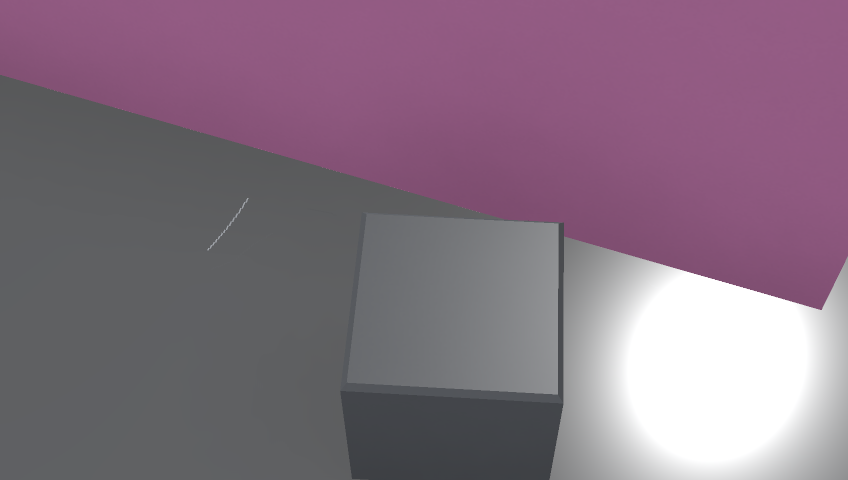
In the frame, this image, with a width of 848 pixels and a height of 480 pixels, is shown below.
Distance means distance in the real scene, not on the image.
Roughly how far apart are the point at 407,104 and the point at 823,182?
85mm

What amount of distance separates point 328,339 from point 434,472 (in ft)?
0.133

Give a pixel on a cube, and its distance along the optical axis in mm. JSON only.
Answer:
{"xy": [454, 349], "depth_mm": 211}

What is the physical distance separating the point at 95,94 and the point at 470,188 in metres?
0.096

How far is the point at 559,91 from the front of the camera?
235 millimetres

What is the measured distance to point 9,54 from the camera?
29.2 centimetres

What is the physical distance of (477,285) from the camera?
218 mm

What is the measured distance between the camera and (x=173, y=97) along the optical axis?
0.926ft

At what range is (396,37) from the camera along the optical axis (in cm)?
23.9

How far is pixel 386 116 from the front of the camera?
0.260 meters

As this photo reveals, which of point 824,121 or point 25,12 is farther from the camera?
point 25,12

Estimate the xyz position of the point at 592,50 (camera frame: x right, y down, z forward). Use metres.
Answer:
(0.031, -0.035, 0.223)

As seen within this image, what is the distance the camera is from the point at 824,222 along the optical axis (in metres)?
0.238

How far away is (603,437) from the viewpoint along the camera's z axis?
24.3cm

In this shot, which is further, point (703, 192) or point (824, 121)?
point (703, 192)

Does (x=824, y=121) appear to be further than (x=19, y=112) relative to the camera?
No

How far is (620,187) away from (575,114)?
22 mm

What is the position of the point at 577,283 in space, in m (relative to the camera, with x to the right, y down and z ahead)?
(0.033, 0.009, 0.264)
